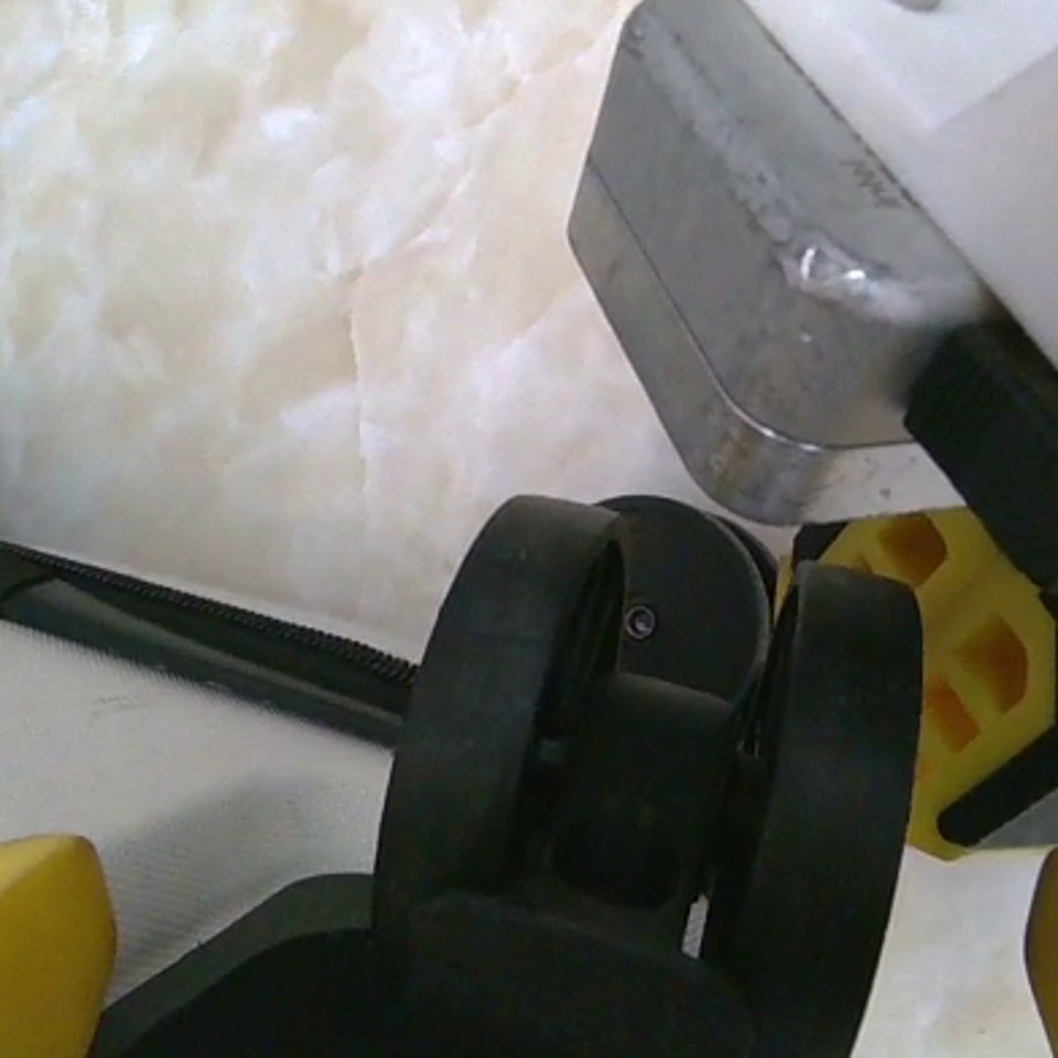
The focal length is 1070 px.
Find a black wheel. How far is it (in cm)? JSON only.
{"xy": [802, 902], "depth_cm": 9.1}
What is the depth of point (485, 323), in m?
0.293
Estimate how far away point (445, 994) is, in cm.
9.0
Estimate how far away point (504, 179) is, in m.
0.292
